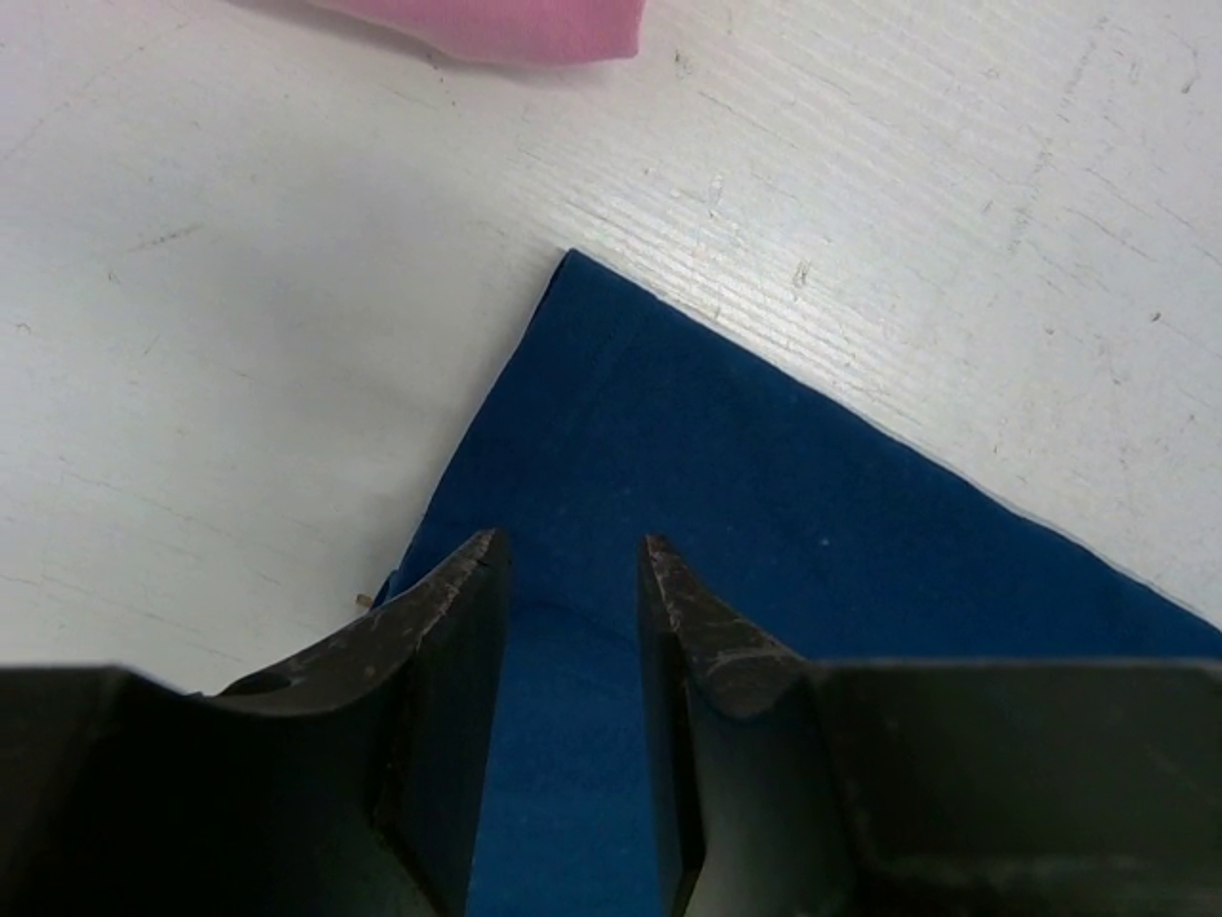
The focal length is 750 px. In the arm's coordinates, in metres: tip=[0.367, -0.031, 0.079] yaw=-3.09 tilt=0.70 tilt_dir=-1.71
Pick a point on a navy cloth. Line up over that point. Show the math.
Navy cloth: pixel (625, 425)
Spot straight below the gripper: (543, 481)
Gap right in the image: about 0.023 m
Gap up in the image: about 0.016 m
Image right, in the arm's axes = (cos(yaw), sin(yaw)) = (cos(-3.09), sin(-3.09)) = (-0.999, -0.052)
Image up, in the arm's axes = (-sin(yaw), cos(yaw)) = (0.052, -0.999)
Move = gap right * image right + gap up * image up = 0.023 * (-0.999, -0.052) + 0.016 * (0.052, -0.999) = (-0.022, -0.017) m
New position = tip + move = (0.367, -0.031) + (-0.022, -0.017) = (0.345, -0.048) m
Length of the move = sqrt((-0.022)^2 + (-0.017)^2) = 0.028 m
Already lined up (within 0.02 m)? 0.028 >= 0.02, so no
